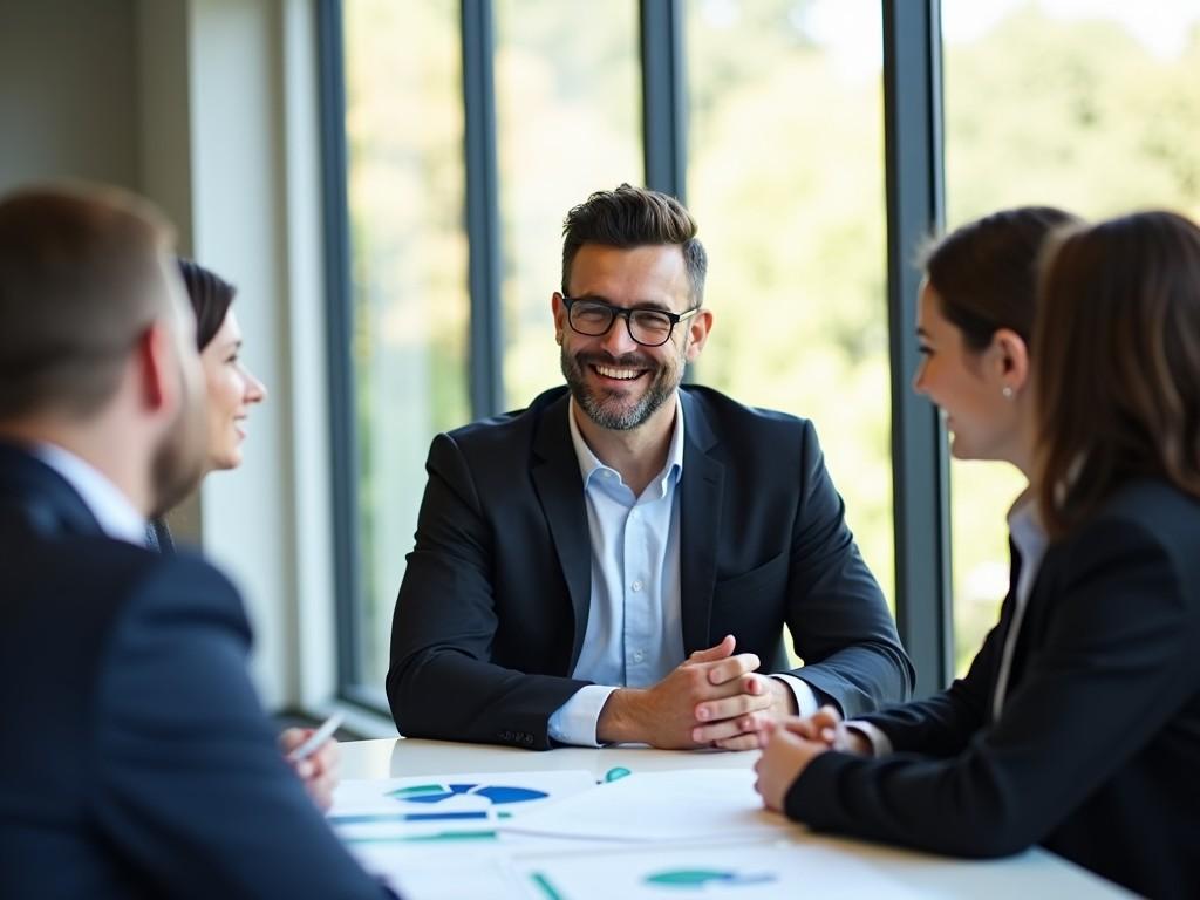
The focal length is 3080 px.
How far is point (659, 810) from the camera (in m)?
2.562
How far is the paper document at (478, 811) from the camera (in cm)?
260.9
